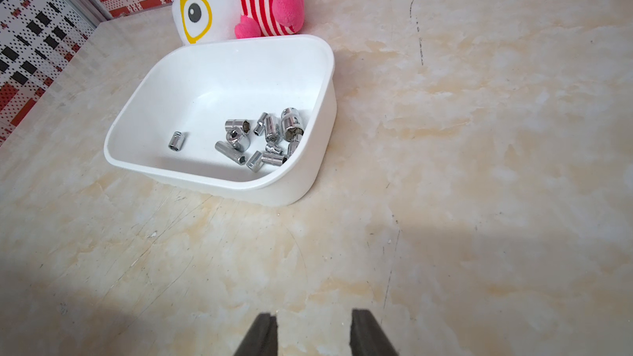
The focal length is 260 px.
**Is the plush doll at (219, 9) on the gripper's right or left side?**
left

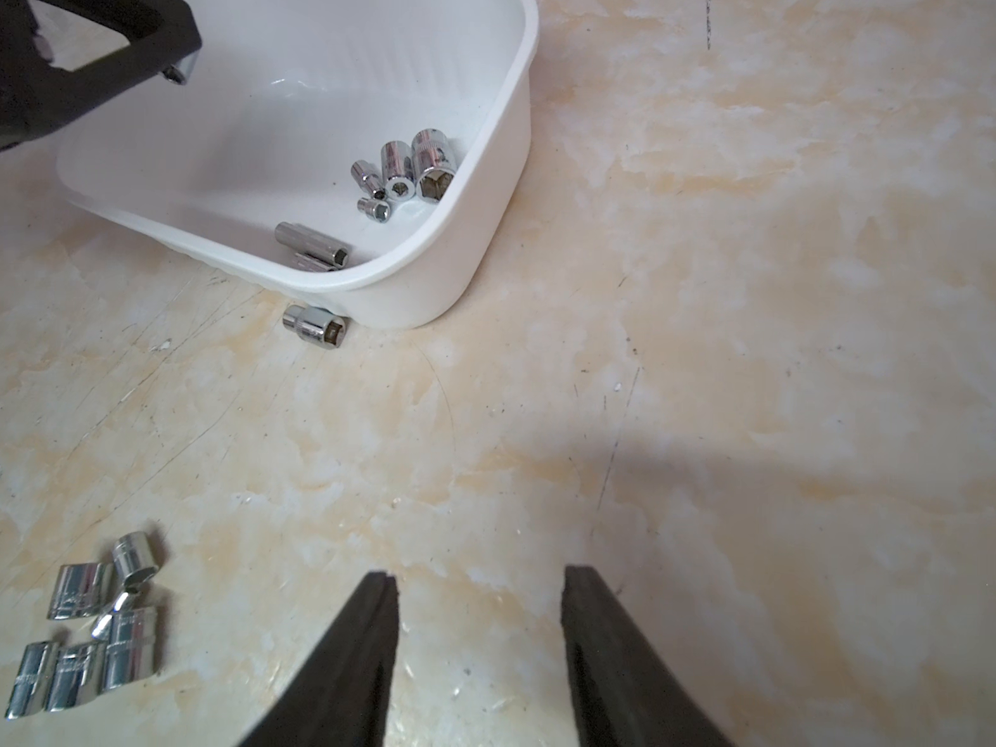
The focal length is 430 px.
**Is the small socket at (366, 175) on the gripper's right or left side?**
left

